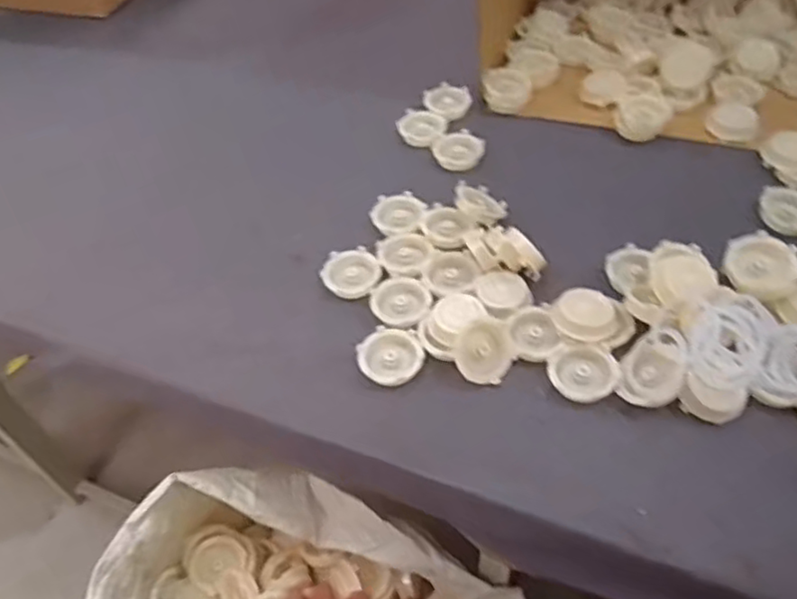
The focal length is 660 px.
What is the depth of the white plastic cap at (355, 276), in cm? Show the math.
Edge pixels: (319, 273), (382, 273)
Physical span ≈ 6.5 cm
Span in the image = 382 − 319 = 63 px
Depth = focal length × physical span / span in the image = 660 × 6.5 / 63 = 68.1 cm
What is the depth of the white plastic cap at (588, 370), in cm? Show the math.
Edge pixels: (546, 373), (621, 373)
Physical span ≈ 6.5 cm
Span in the image = 621 − 546 = 75 px
Depth = focal length × physical span / span in the image = 660 × 6.5 / 75 = 57.2 cm
